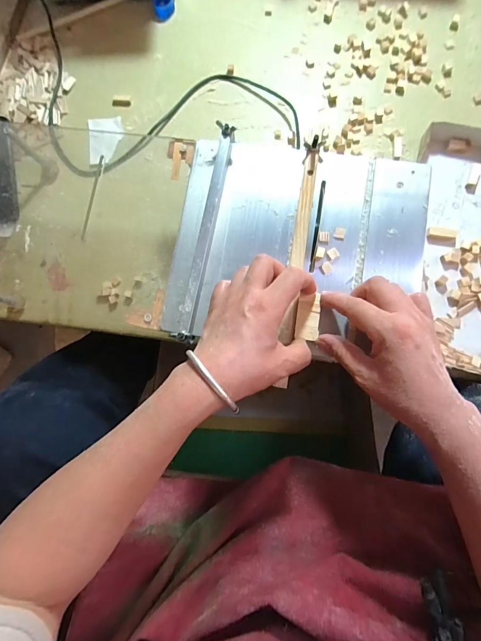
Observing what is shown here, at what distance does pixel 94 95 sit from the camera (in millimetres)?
525

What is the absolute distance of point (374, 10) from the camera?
502 mm

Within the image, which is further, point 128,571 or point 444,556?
point 128,571

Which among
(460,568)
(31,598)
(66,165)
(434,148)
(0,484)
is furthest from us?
(66,165)

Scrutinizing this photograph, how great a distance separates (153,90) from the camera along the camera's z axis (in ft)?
1.71

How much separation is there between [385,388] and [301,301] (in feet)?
0.39

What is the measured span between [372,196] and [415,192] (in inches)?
1.81

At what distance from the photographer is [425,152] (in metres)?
0.46

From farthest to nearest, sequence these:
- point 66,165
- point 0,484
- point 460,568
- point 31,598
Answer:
point 66,165
point 0,484
point 460,568
point 31,598

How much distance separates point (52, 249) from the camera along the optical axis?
493 millimetres

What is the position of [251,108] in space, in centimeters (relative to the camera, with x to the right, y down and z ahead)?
(1.7, -31.6, 50.5)

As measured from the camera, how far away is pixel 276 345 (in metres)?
0.30

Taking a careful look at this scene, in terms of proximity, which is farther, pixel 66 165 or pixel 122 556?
pixel 66 165

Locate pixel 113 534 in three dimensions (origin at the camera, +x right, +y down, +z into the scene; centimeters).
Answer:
(-10.2, 17.2, 27.6)

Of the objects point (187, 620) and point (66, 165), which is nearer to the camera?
point (187, 620)

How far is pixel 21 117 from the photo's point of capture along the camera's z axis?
51.3 centimetres

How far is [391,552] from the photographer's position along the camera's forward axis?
1.168ft

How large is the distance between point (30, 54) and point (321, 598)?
2.713 feet

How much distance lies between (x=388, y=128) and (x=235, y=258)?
31.3 centimetres

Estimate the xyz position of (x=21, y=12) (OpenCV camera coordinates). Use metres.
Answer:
(-0.350, -0.492, 0.543)

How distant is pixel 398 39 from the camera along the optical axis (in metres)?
0.49

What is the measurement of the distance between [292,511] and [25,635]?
0.28 metres

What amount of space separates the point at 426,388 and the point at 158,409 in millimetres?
215
